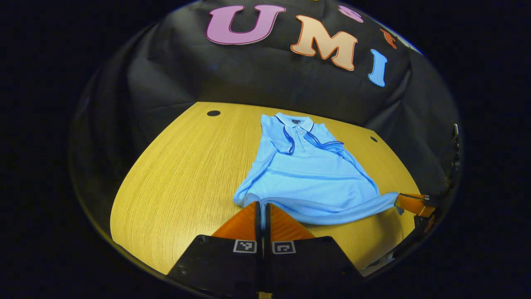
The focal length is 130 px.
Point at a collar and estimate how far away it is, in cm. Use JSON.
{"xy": [307, 123], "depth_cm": 48.4}
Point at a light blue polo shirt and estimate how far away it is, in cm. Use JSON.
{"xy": [307, 177], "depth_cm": 27.1}
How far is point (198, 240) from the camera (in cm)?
6.0
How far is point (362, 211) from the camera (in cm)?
18.9
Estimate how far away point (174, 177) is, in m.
0.22
